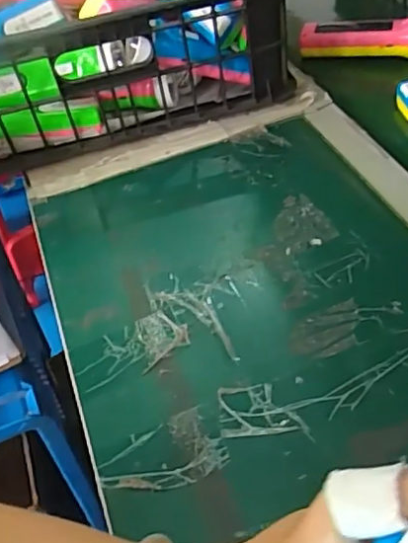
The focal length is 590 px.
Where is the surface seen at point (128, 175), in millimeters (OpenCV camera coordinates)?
(-75, -97, 597)

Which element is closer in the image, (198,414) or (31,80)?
(198,414)

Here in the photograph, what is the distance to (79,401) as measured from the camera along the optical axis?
42.5 centimetres

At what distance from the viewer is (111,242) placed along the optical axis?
538 mm

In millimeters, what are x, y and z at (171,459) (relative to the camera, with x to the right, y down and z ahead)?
(-20, 120, 382)

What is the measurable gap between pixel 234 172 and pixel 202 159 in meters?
0.042

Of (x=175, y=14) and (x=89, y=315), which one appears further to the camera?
(x=175, y=14)

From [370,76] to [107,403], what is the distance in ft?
1.739

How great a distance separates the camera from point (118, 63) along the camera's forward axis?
61.1 cm

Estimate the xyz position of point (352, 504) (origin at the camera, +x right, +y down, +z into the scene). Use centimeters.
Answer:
(4.5, 7.0, 17.9)

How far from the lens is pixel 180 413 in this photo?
1.329 ft

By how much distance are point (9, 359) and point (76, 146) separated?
24.6 cm

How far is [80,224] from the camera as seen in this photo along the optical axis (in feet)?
1.840

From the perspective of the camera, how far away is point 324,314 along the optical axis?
443 mm

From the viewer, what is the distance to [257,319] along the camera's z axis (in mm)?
452

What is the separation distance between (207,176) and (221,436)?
27.7cm

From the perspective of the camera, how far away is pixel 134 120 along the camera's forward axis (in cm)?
63.1

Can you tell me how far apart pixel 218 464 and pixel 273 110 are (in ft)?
1.314

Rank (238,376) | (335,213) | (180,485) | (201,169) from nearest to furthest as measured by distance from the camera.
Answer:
(180,485) → (238,376) → (335,213) → (201,169)

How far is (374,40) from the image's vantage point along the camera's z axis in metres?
0.690

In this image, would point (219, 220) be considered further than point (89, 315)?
Yes

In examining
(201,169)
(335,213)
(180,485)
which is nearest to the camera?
(180,485)

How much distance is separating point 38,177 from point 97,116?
0.087 m
